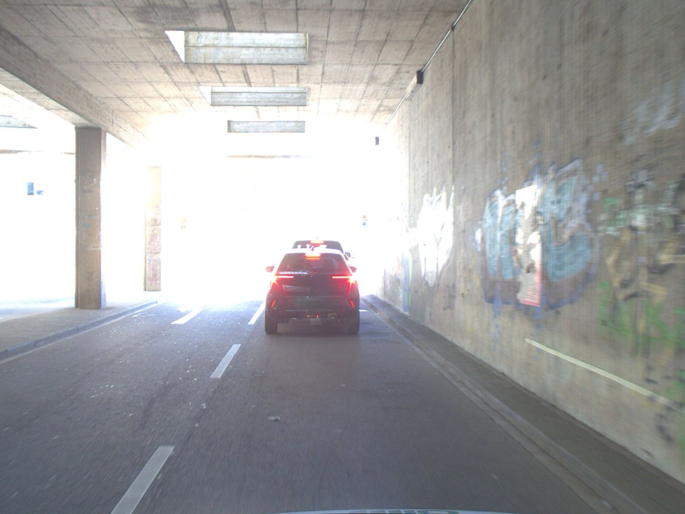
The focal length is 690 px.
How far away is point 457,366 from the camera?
8947 millimetres

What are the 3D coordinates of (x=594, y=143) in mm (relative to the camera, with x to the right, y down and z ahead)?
(2133, -918, 5775)

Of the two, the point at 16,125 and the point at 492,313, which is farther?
the point at 16,125

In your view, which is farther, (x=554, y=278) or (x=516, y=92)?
(x=516, y=92)

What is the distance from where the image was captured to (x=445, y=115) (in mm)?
11883

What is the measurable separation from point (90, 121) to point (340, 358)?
8.92 metres

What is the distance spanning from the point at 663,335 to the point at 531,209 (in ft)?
9.49

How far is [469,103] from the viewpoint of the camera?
33.5ft

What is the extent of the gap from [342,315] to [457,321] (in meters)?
2.45

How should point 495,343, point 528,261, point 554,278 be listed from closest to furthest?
point 554,278, point 528,261, point 495,343

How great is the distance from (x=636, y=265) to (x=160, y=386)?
525cm

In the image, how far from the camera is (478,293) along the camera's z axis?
9.68 m

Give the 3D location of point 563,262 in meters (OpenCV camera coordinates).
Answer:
(2.07, 0.05, 6.40)

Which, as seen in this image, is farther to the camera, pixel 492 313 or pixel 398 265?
pixel 398 265

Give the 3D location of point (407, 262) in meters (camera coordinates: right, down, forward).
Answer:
(1.52, 0.13, 16.20)

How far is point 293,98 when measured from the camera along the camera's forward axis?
56.1 feet

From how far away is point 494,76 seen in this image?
350 inches

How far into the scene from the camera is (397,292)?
59.3 feet

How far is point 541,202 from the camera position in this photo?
23.4ft

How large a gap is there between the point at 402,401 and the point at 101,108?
12045mm

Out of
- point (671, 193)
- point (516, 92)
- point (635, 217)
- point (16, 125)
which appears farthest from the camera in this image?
point (16, 125)

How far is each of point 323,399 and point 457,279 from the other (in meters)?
4.34

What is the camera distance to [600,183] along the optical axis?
222 inches
